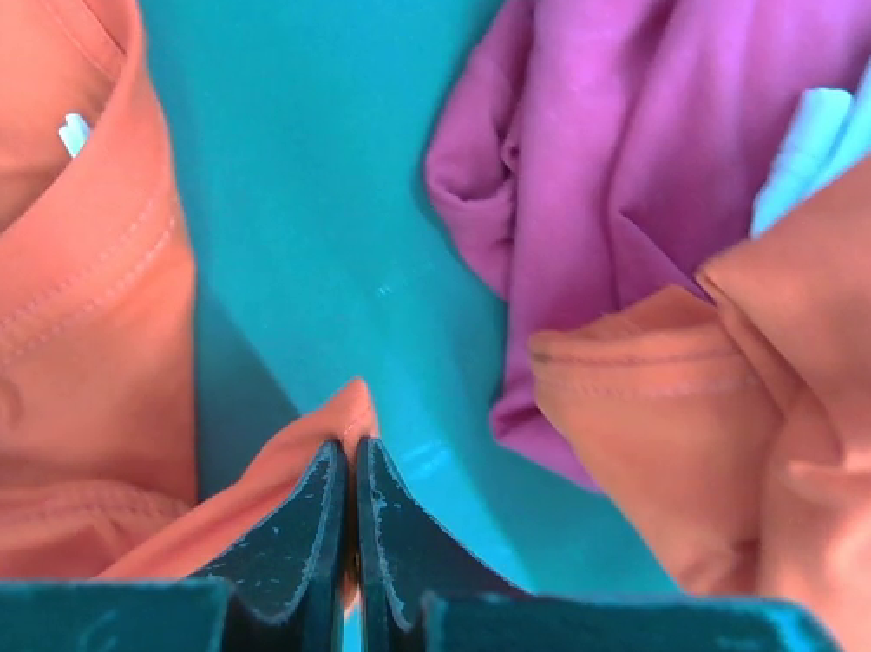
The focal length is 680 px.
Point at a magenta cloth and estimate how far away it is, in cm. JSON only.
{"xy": [620, 108], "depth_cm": 18.6}
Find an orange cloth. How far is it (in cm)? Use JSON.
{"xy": [750, 425], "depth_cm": 15.5}
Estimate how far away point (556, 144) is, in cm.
19.0
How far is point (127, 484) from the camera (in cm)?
18.5
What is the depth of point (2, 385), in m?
0.17
